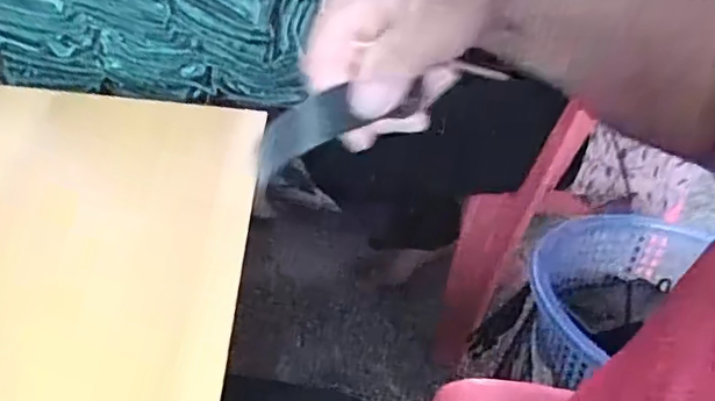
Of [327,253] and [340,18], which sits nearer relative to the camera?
[340,18]

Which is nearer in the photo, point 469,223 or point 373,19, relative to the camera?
point 373,19

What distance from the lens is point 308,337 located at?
983mm

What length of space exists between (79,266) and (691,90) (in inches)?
18.49

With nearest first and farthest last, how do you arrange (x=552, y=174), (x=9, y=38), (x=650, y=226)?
(x=9, y=38) < (x=650, y=226) < (x=552, y=174)

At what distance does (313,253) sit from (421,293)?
0.175 m

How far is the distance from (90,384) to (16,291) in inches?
4.32

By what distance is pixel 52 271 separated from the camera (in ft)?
1.794

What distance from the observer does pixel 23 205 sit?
0.524 m

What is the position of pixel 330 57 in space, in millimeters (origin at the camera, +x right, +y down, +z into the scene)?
(-13, -58, 276)

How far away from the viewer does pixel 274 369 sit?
0.991 m

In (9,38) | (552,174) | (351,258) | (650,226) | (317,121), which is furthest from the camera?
(351,258)

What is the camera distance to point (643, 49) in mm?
365

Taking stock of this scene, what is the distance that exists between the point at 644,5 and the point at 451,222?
1.858 feet

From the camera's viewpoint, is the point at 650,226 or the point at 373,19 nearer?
the point at 373,19

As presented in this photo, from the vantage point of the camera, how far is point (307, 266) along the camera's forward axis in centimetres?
92.8

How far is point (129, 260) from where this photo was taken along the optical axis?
555 mm

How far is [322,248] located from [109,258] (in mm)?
400

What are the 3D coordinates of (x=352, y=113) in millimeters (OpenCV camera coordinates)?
(-4, -34, 272)

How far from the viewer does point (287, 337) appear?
0.978 meters

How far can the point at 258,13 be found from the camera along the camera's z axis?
60.1 cm

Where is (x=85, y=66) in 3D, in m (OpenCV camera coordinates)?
(-0.268, -0.130, 0.619)

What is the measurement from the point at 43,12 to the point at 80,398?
14.00 inches
